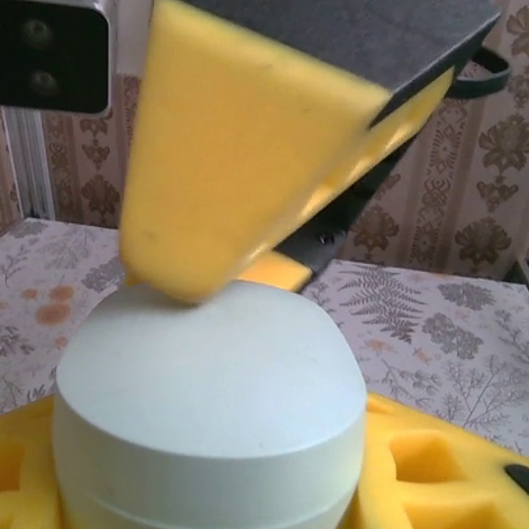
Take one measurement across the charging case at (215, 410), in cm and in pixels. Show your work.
Actual span ≈ 3.6 cm
Opposite edges: (54, 410), (365, 410)
Span in the image = 365 - 54 = 311 px
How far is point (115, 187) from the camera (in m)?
0.81
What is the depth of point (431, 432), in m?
0.07
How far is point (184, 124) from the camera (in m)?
0.07
